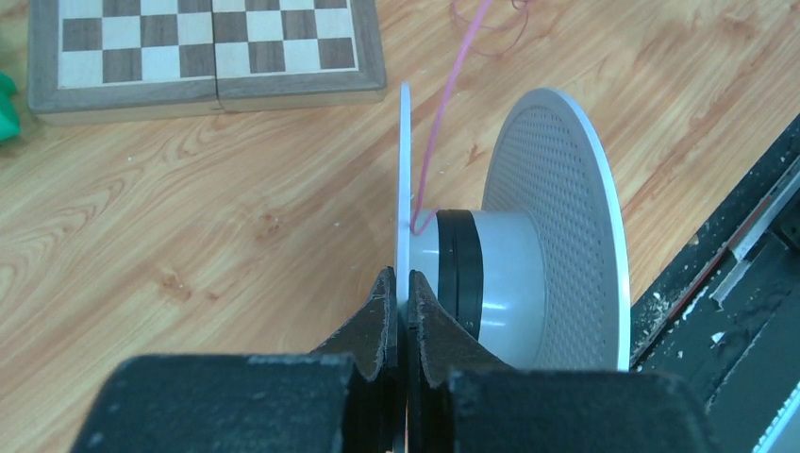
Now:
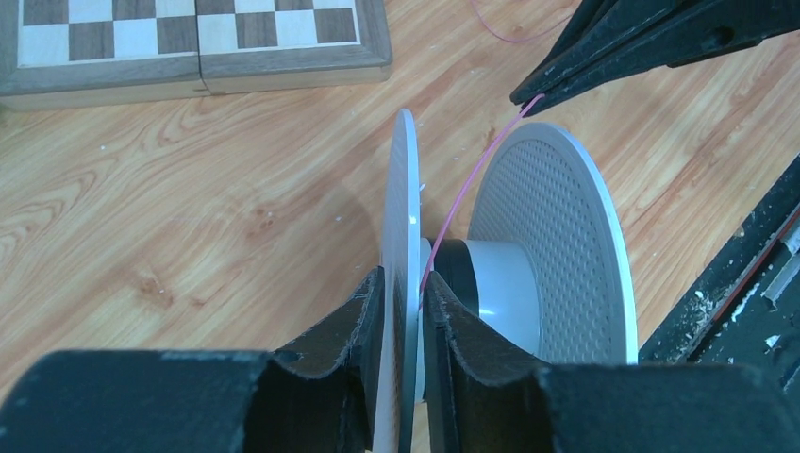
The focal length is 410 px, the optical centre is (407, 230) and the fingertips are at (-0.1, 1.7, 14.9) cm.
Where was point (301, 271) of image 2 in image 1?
[304, 269]
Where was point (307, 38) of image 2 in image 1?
[311, 64]
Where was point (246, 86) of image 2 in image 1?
[257, 106]
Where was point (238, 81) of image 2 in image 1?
[249, 101]
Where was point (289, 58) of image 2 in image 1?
[295, 82]
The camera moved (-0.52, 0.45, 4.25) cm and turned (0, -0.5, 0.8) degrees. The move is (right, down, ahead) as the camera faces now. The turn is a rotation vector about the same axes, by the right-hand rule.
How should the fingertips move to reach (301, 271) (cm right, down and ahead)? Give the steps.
In image 1: (304, 269)
Lens distortion: small
With the camera's turn undone = (304, 269) rotated by (0, 0.5, -0.8) degrees = (308, 270)
Disparity in x = 308 - 301 = 7 px, too small to triangulate
Depth ≈ 30.2 cm
Right of the camera = (x - centre x) × depth / focal length = (301 - 407) × 30.2 / 410 = -7.8 cm
Down from the camera = (y - centre y) × depth / focal length = (271 - 230) × 30.2 / 410 = 3.0 cm
From the fingertips = (right, down, depth) - fingertips = (-7.8, 3.0, 30.2) - (-0.1, 1.7, 14.9) = (-7.7, 1.3, 15.3) cm
Between the fingers? no
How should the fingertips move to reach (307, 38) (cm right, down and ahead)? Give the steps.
In image 1: (311, 64)
Lens distortion: small
With the camera's turn undone = (311, 64) rotated by (0, 0.5, -0.8) degrees = (312, 66)
Disparity in y = 66 - 38 = 28 px
Pixels from centre = 66 - 230 = -164 px
Depth = (focal length × move down - pixels from centre × move ahead) / disparity = (410 × 0.45 - (-164) × 4.25) / 28 = (184.5 - (-697)) / 28 = 881.5 / 28 = 31.5 cm
Right of the camera ≈ -7.8 cm
Down from the camera ≈ -14.9 cm
From the fingertips = (right, down, depth) - fingertips = (-7.8, -14.9, 31.5) - (-0.1, 1.7, 14.9) = (-7.7, -16.6, 16.6) cm
Between the fingers? no
